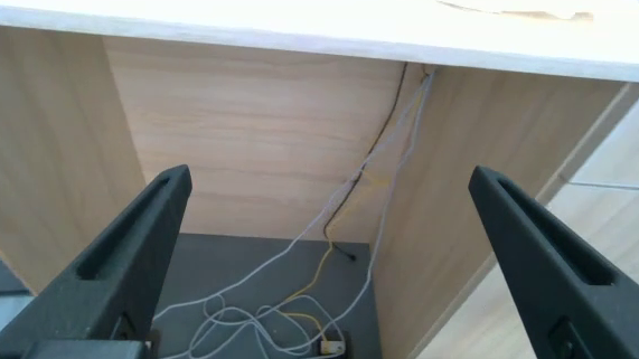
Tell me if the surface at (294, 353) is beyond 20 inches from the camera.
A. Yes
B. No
A.
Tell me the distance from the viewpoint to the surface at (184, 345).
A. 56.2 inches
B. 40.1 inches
B.
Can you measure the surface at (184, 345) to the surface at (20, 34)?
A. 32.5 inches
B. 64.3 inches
A.
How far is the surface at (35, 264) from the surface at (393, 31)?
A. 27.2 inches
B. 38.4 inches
A.
